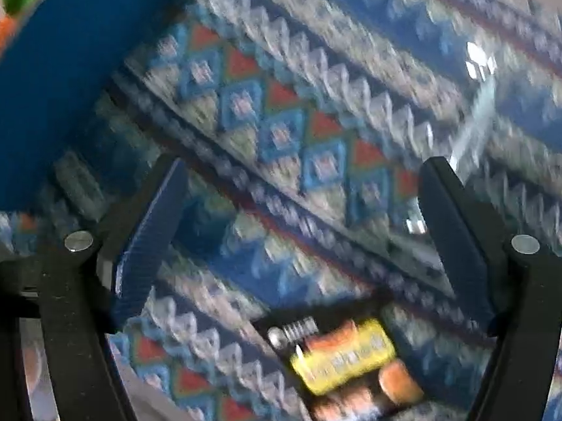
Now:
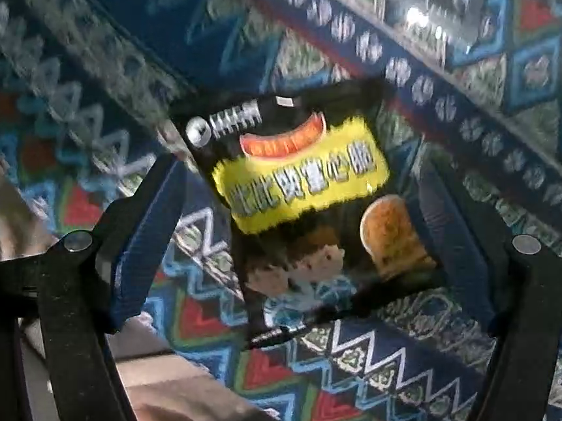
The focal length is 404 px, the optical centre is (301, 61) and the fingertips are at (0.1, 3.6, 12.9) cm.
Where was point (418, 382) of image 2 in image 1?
out of view
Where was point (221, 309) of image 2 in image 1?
out of view
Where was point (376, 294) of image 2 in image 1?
[392, 412]
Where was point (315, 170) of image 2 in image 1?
[351, 353]
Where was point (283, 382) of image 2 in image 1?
out of view
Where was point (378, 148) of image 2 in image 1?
[386, 334]
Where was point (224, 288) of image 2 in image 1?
[295, 417]
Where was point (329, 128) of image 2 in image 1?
[357, 328]
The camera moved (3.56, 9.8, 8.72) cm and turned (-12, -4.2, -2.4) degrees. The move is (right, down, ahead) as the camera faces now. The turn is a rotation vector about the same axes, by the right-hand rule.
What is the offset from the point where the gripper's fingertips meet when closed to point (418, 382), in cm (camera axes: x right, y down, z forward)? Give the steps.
Match in image 1: out of view, so can't triangulate
Depth by eye ~ 13.5 cm
Right of the camera ~ 5.4 cm
Down from the camera ~ 14.7 cm
From the fingertips = (right, down, depth) - fingertips = (5.4, 14.7, 13.5) - (0.1, 3.6, 12.9) = (5.3, 11.1, 0.6) cm
If I closed now, would that point be between the fingertips? no
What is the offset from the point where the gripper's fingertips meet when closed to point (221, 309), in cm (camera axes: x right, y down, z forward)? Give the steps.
Match in image 1: out of view, so can't triangulate
Depth by eye ~ 14.6 cm
Right of the camera ~ -3.4 cm
Down from the camera ~ 10.6 cm
From the fingertips = (right, down, depth) - fingertips = (-3.4, 10.6, 14.6) - (0.1, 3.6, 12.9) = (-3.5, 7.0, 1.7) cm
If I closed now, would that point be between the fingertips? no
